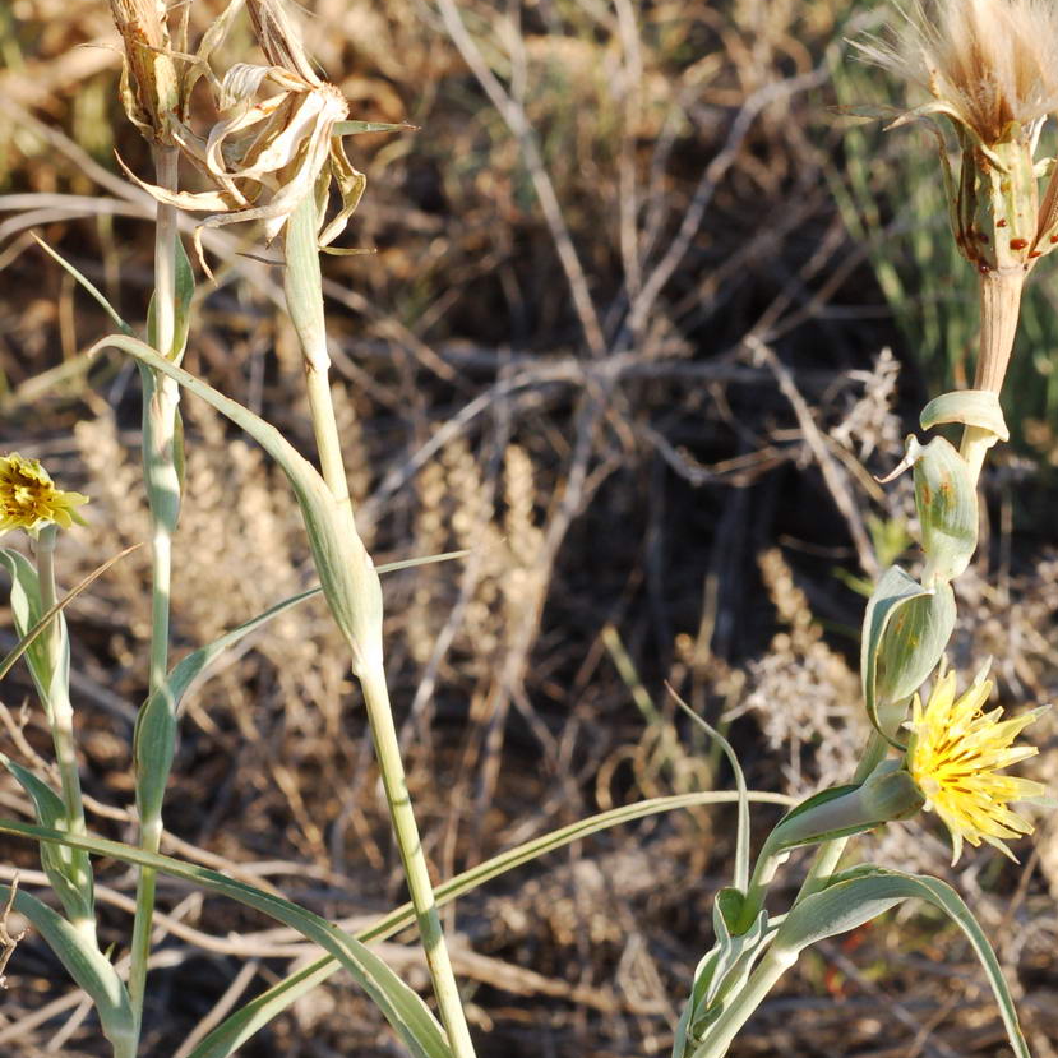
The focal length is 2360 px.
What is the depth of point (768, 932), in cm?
39.5
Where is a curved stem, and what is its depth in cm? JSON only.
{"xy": [994, 347], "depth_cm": 38.2}
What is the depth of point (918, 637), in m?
0.375
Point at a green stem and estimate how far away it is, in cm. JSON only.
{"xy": [378, 696], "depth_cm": 40.1}
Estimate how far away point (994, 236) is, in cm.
37.4
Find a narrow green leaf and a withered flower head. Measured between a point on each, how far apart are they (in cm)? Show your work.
Narrow green leaf: pixel (392, 924), depth: about 43.5 cm
Withered flower head: pixel (271, 155), depth: about 37.0 cm
Gap across the image: about 13.2 cm
Depth gap = 43.5 - 37.0 = 6.5 cm
Total distance = sqrt(gap across the image^2 + depth gap^2) = sqrt(13.2^2 + 6.5^2) = 14.7 cm
